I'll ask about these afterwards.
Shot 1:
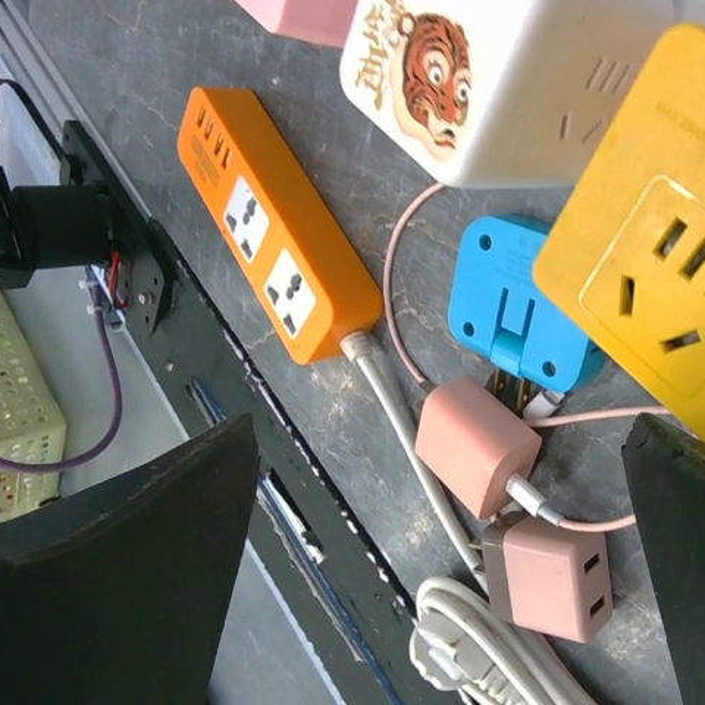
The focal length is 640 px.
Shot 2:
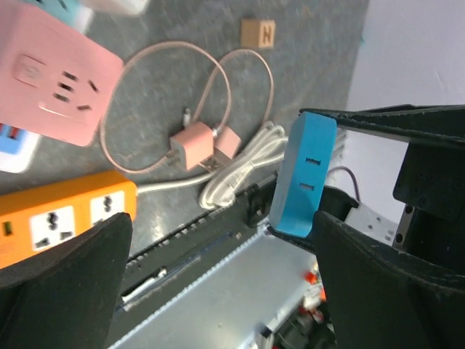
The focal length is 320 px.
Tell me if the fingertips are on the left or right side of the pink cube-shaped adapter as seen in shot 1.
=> Left.
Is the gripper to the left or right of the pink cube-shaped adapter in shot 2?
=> Right.
